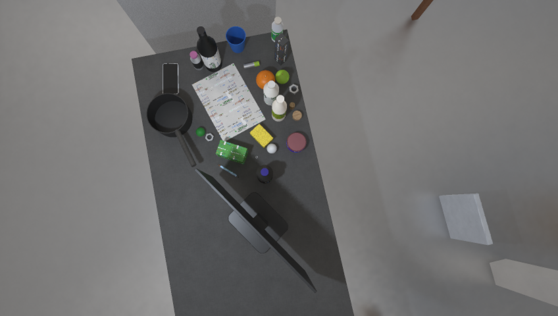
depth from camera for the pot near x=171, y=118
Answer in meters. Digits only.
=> 1.49
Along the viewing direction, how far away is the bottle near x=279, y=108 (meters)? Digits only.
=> 1.35
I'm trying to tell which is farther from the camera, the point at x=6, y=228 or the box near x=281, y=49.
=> point at x=6, y=228
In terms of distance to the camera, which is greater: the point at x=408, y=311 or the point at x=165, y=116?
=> point at x=408, y=311
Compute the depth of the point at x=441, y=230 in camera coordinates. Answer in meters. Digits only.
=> 2.25
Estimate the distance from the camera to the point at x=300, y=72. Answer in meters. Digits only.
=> 2.37
